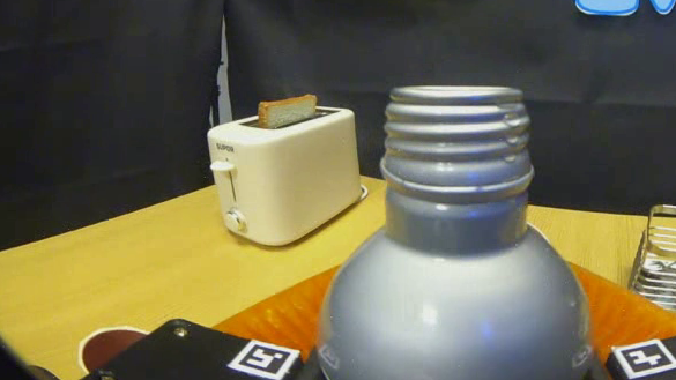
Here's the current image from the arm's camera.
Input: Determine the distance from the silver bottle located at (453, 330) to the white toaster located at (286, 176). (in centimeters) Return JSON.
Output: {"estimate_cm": 43.1}
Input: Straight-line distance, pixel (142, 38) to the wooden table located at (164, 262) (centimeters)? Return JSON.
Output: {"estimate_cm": 77.9}
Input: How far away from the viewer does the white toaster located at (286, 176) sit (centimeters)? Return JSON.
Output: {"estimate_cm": 48.9}
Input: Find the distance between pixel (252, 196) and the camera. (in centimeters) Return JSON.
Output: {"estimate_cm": 48.2}
